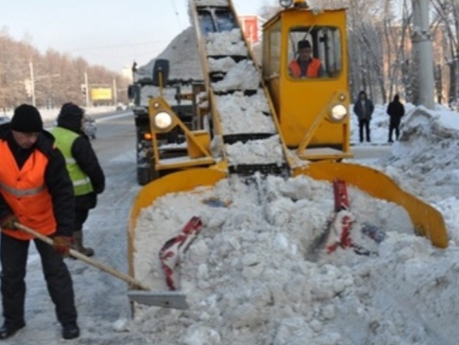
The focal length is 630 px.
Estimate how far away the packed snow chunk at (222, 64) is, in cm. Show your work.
Opposite edges: (208, 65), (236, 63)
Actual span: about 38.3 cm
Apparent span = sqrt((236 - 208)^2 + (65 - 63)^2) = 28 px
Depth = focal length * actual span / apparent span = 630 * 38.3 / 28 = 861.8 cm
